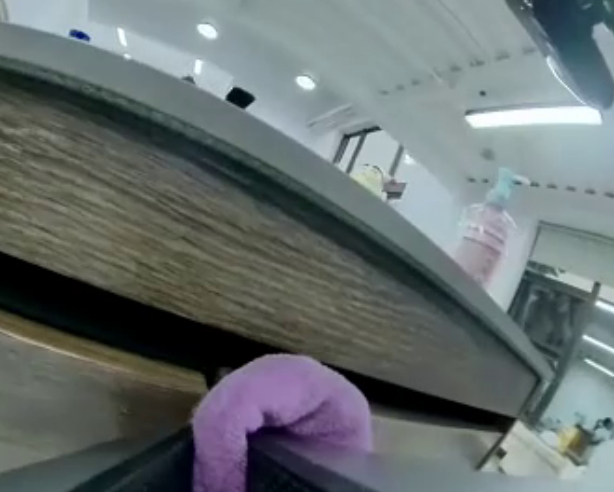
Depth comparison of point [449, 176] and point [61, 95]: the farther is point [449, 176].
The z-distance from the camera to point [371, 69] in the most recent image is 293 centimeters.
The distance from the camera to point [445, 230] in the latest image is 423 centimeters.
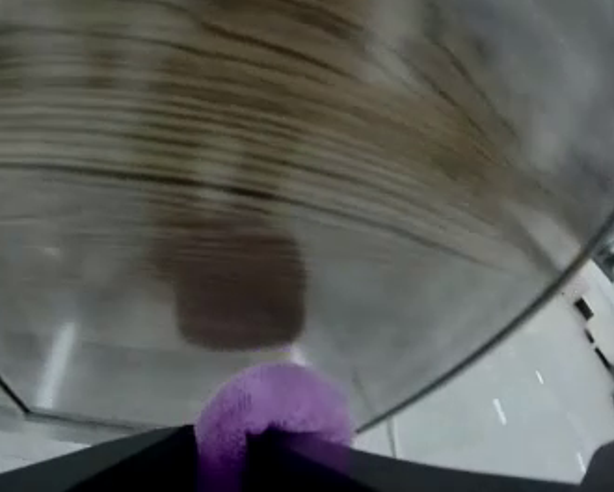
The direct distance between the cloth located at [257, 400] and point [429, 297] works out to 11 centimeters.
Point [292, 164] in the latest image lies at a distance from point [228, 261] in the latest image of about 4 centimeters.
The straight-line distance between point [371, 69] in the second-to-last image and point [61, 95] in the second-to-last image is 348 centimeters.
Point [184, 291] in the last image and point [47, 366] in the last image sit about 11 centimeters from each other.
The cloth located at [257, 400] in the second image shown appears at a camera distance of 8 centimeters.
